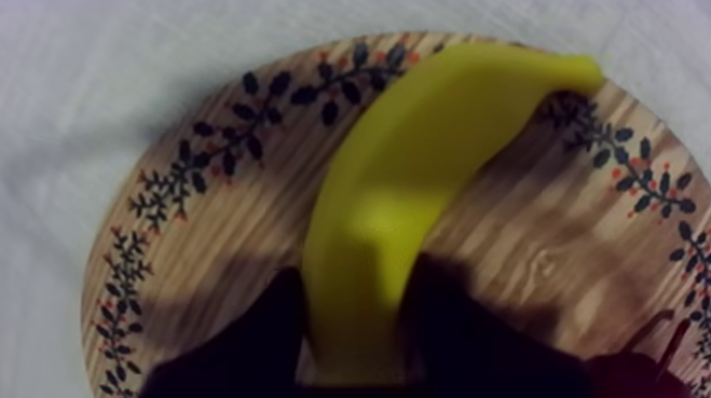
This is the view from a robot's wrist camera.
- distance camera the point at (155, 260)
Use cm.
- 15.5 cm
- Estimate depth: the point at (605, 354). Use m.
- 0.144 m
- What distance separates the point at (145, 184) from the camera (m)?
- 0.147 m
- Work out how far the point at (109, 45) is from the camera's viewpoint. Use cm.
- 15.6 cm
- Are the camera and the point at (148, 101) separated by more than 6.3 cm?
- yes
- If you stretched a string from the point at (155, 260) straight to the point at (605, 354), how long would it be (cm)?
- 19.2 cm
